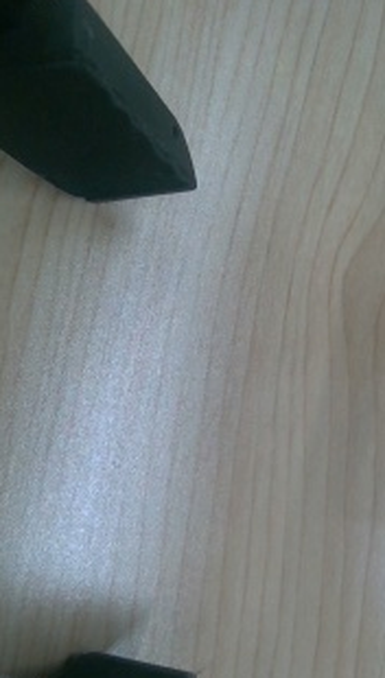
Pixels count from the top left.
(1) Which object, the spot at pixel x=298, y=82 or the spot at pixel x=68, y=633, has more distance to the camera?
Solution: spot at pixel x=298, y=82
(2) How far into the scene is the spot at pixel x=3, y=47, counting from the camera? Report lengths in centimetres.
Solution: 5.9
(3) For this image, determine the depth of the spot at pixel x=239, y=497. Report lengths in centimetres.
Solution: 11.0
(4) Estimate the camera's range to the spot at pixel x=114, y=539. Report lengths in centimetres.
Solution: 9.7
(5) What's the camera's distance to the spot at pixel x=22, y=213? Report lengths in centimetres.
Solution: 9.6
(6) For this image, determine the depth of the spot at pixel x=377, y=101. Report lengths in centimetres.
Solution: 14.0
